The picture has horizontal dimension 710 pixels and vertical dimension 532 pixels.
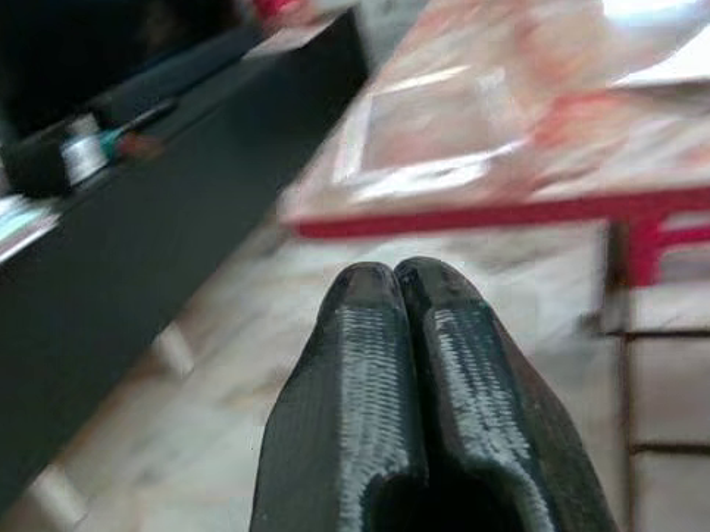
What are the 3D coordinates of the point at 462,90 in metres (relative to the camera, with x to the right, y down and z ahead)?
(0.090, -0.147, 0.494)

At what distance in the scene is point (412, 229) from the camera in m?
0.347

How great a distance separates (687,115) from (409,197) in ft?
0.590

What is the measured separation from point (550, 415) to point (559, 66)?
492 mm

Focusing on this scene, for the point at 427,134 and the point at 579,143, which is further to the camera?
the point at 427,134

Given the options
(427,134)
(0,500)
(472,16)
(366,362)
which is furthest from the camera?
(0,500)

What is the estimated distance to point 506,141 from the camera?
0.386m

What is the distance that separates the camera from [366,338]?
0.067m

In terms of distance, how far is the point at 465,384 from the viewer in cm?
6.3

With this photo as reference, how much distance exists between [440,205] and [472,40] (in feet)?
1.279

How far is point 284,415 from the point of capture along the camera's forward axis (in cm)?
6.6

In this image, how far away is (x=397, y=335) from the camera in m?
0.069

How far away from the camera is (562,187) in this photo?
1.052ft

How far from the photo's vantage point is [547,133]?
0.384m

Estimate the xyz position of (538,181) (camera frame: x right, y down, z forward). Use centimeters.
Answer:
(10.2, -4.7, 33.1)

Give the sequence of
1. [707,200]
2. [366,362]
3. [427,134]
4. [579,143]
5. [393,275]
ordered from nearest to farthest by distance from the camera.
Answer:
[366,362] < [393,275] < [707,200] < [579,143] < [427,134]

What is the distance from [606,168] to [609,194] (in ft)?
0.087

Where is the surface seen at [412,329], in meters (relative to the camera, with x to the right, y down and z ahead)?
(0.007, 0.008, 0.074)

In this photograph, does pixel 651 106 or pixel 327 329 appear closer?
pixel 327 329

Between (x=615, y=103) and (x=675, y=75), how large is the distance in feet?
0.128

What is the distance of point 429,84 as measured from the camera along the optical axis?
20.72 inches

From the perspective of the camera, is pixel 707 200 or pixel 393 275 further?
pixel 707 200

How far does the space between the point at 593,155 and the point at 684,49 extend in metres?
0.176
